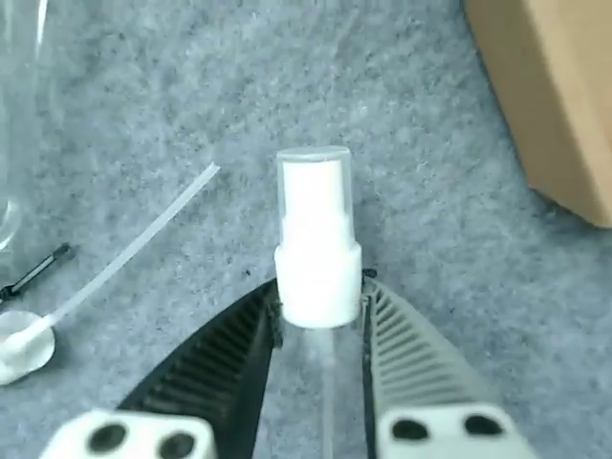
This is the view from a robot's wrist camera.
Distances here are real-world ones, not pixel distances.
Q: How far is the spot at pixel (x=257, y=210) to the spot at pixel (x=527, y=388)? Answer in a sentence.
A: The distance from the spot at pixel (x=257, y=210) to the spot at pixel (x=527, y=388) is 0.114 meters.
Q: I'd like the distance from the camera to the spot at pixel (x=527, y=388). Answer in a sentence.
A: The camera is separated from the spot at pixel (x=527, y=388) by 0.154 meters.
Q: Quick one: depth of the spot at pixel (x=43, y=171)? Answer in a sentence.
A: Along the camera's viewing axis, the spot at pixel (x=43, y=171) is 0.142 meters out.
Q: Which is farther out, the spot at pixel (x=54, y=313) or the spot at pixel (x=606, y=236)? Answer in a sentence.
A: Looking at the spot at pixel (x=54, y=313) and the spot at pixel (x=606, y=236), the one further back is the spot at pixel (x=54, y=313).
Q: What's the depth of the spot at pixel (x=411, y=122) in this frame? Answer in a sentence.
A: The spot at pixel (x=411, y=122) has a depth from the camera of 0.127 meters.
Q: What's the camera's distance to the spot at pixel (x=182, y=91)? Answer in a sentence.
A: The camera sees the spot at pixel (x=182, y=91) at a depth of 0.130 meters.
